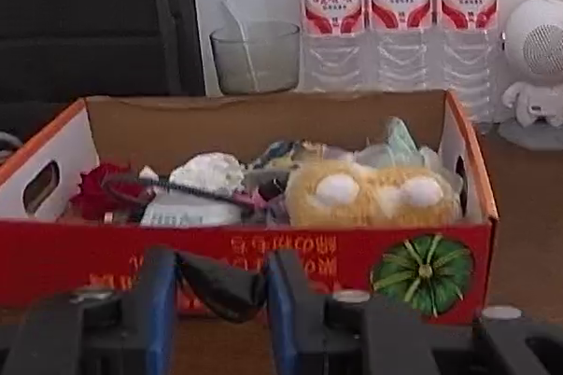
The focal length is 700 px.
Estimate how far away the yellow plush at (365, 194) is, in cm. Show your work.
Real span ≈ 10.2 cm
Edge pixels: (286, 194), (456, 194)
Span in the image = 456 − 286 = 170 px
Distance from the camera = focal length × real span ÷ span in the image = 700 × 10.2 ÷ 170 = 42.0 cm
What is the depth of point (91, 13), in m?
0.610
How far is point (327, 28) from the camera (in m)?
0.622
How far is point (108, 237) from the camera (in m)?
0.394
